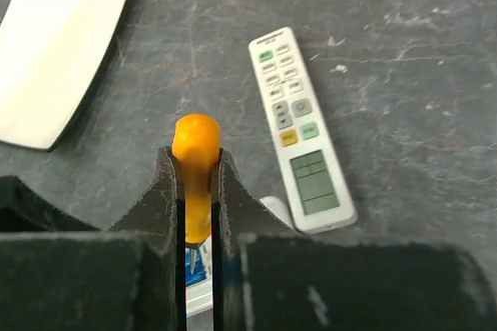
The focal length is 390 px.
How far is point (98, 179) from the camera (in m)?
0.342
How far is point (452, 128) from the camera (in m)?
0.235
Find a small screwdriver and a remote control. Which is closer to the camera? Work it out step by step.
Small screwdriver: at (197, 136), depth: about 12.6 cm
Remote control: at (320, 200), depth: about 23.5 cm
Compare the depths: 12.6 < 23.5
Closer: small screwdriver
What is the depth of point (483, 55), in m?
0.245
